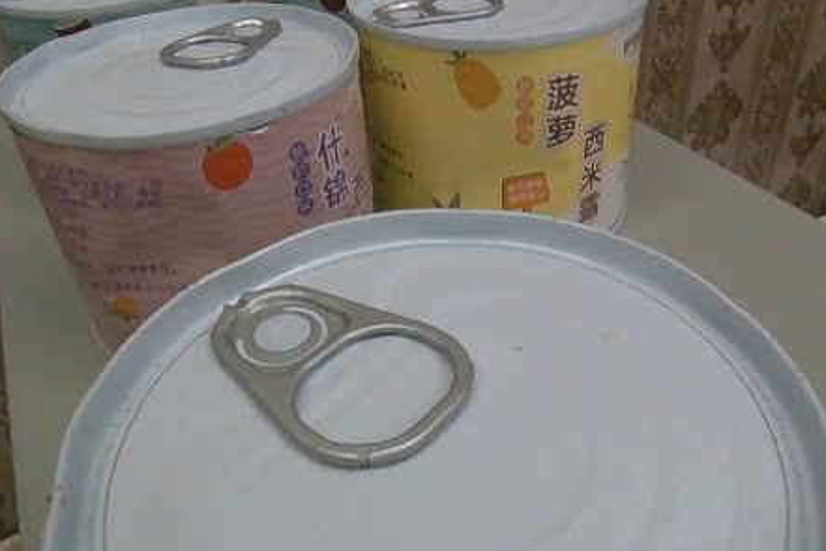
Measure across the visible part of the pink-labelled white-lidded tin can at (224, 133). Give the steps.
Physical span ≈ 6.8 cm
Edges: (45, 211), (355, 77)
Span in the image = √((355 - 45)² + (211 - 77)²) = 338 px
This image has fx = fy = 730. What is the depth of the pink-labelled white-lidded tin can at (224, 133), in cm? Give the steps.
Distance = focal length × physical span / span in the image = 730 × 6.8 / 338 = 14.7 cm
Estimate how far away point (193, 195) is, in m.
0.14
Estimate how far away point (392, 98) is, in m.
0.17
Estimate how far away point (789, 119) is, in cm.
73.8
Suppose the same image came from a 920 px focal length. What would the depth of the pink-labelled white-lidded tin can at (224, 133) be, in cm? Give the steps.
Distance = focal length × physical span / span in the image = 920 × 6.8 / 338 = 18.5 cm
